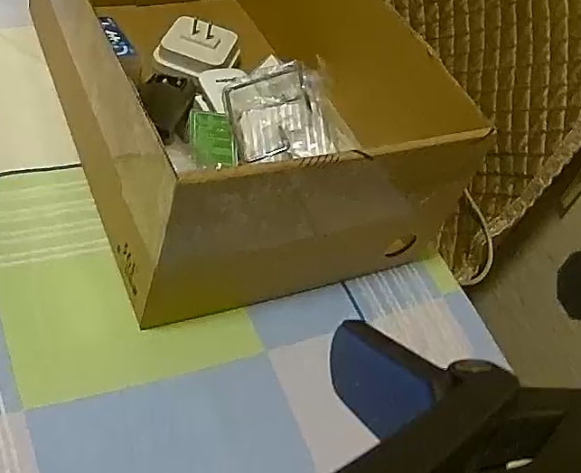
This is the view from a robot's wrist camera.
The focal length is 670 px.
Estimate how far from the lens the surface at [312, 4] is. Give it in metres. Estimated at 0.537 m.
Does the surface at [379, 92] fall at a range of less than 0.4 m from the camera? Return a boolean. false
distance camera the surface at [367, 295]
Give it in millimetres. It's 459 mm away.
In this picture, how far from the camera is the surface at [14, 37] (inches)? Roughly 20.4 in.
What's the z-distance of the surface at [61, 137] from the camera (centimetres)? About 46.6 cm.
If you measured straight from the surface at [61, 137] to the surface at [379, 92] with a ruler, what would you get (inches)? roughly 9.3 in
